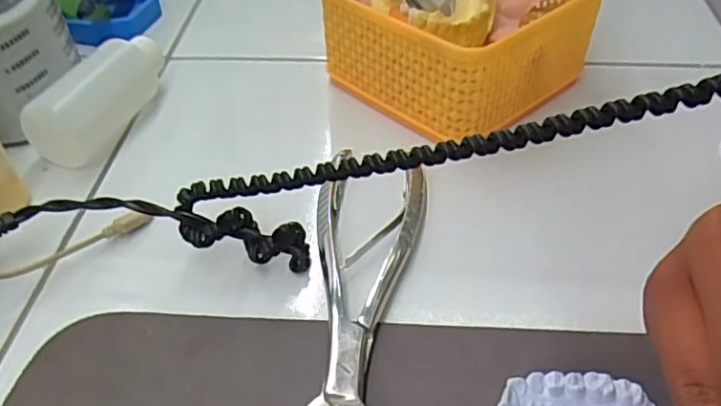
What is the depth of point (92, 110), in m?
0.35
